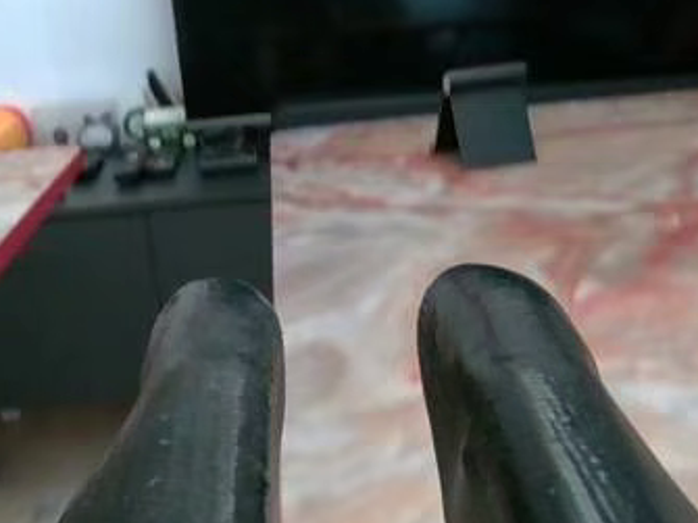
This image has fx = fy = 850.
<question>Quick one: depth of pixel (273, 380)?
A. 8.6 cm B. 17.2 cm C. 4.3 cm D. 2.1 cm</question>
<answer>A.</answer>
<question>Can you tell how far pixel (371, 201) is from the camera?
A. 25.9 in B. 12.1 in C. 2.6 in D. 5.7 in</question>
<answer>A.</answer>
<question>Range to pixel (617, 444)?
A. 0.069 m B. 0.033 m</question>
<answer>A.</answer>
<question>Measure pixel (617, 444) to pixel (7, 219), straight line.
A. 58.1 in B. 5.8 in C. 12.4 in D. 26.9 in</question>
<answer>D.</answer>
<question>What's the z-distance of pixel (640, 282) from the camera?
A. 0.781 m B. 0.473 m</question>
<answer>B.</answer>
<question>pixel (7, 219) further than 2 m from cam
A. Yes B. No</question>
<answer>B.</answer>
